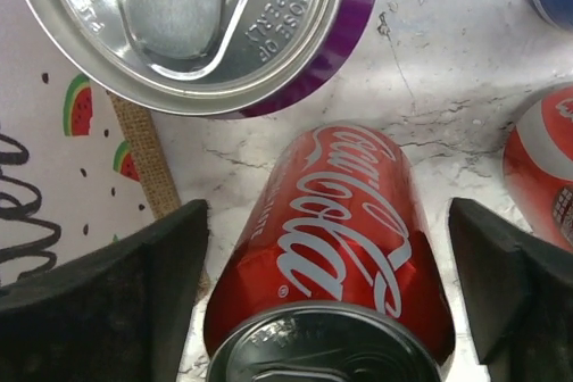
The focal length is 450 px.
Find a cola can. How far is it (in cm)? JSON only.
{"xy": [329, 325], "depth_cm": 9.2}
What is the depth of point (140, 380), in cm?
9.7
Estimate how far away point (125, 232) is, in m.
0.19
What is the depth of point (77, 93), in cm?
16.6
